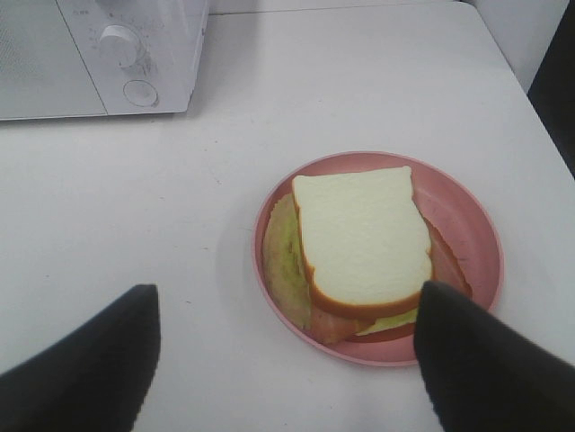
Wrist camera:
The side-to-side move that centers the gripper on the white-bread sandwich at (358, 238) is 6.1 centimeters right.
The lateral shift required before the jaws line up with the closed white microwave oven at (99, 53) is 18.3 centimeters left.
From the viewpoint of this photo, the closed white microwave oven at (99, 53) is 45.9 centimeters away.
The left-right offset of the round pink plate at (472, 229) with respect to the end effector is 17.2 centimeters right.
